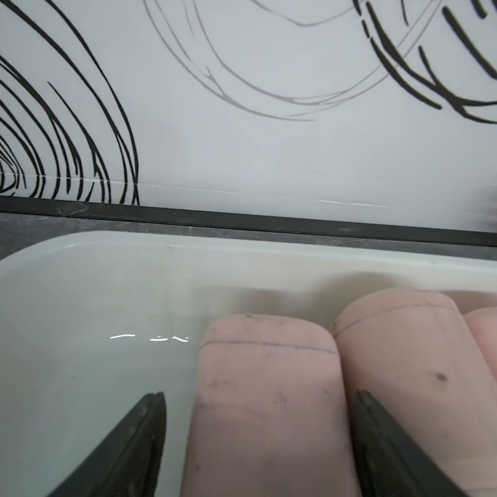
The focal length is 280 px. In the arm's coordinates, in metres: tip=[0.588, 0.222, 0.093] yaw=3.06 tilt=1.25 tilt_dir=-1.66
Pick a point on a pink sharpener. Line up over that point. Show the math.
Pink sharpener: pixel (268, 366)
Spot straight below the gripper: (259, 405)
Gap right in the picture ≈ 0.003 m
Gap up in the picture ≈ 0.009 m
Picture right, in the arm's axes = (cos(yaw), sin(yaw)) = (cos(3.06), sin(3.06)) = (-0.997, 0.082)
Picture up, in the arm's axes = (-sin(yaw), cos(yaw)) = (-0.082, -0.997)
Move = gap right × picture right + gap up × picture up = 0.003 × (-0.997, 0.082) + 0.009 × (-0.082, -0.997) = (-0.004, -0.009) m
Goal = tip + move = (0.588, 0.222) + (-0.004, -0.009) = (0.584, 0.213) m
Distance to move = √((-0.004)² + (-0.009)²) = 0.010 m
Lined up before moving (within 0.02 m)? 0.010 < 0.02, so yes
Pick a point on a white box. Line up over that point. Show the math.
White box: pixel (126, 243)
Spot straight below the gripper: (259, 405)
Gap right in the picture ≈ -0.067 m
Gap up in the picture ≈ 0.066 m
Picture right, in the arm's axes = (cos(yaw), sin(yaw)) = (cos(3.06), sin(3.06)) = (-0.997, 0.082)
Picture up, in the arm's axes = (-sin(yaw), cos(yaw)) = (-0.082, -0.997)
Move = gap right × picture right + gap up × picture up = -0.067 × (-0.997, 0.082) + 0.066 × (-0.082, -0.997) = (0.061, -0.071) m
Goal = tip + move = (0.588, 0.222) + (0.061, -0.071) = (0.649, 0.151) m
Distance to move = √(0.061² + (-0.071)²) = 0.094 m
Lined up before moving (within 0.02 m)? 0.094 ≥ 0.02, so no
